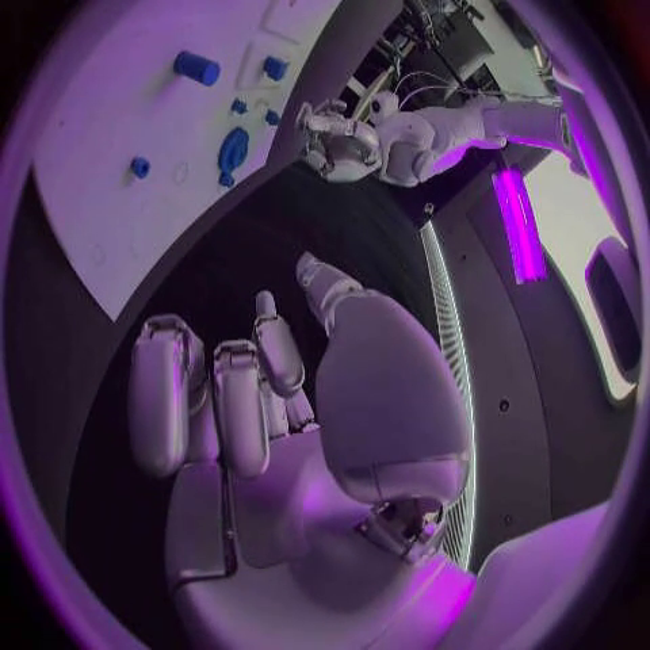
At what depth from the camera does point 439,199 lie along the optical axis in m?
2.032

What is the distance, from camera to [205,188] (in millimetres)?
212

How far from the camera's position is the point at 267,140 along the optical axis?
0.937 feet

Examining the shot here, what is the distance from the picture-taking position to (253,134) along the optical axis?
0.769ft

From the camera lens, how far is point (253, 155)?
0.281 metres

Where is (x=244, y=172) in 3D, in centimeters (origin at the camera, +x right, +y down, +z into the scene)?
(-14.9, -24.1, 29.3)

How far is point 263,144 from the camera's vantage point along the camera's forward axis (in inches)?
11.18

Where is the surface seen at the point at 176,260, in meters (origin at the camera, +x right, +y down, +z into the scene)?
(-0.245, -0.089, 0.247)

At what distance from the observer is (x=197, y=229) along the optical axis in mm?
259

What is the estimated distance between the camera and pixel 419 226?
223.3 cm

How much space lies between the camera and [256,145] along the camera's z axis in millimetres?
267
